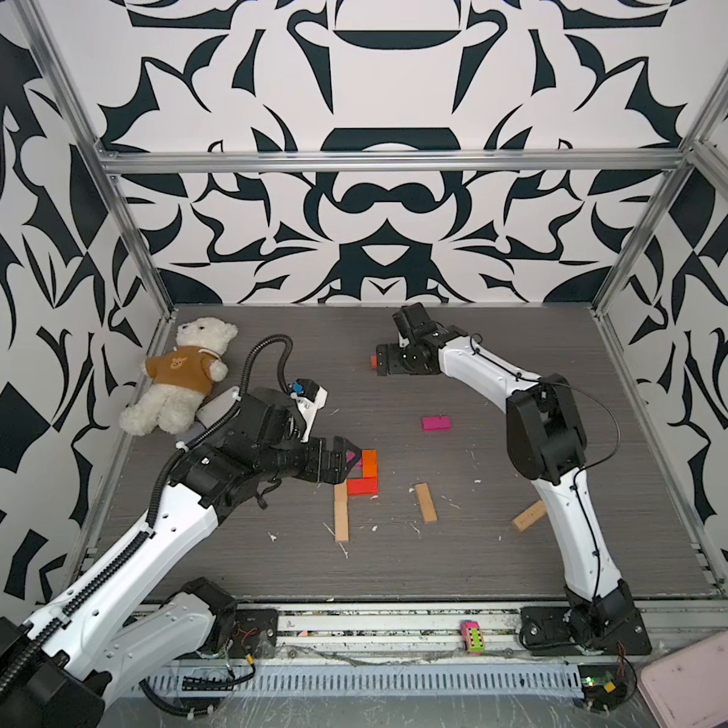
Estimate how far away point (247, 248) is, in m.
1.136
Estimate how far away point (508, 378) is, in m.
0.664
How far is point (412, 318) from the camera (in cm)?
85.1
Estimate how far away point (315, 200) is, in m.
1.037
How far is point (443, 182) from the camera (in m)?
1.009
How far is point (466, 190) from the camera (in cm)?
102.1
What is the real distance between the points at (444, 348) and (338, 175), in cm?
48.2
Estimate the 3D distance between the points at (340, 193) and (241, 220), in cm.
24.3
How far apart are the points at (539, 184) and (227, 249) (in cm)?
74.3
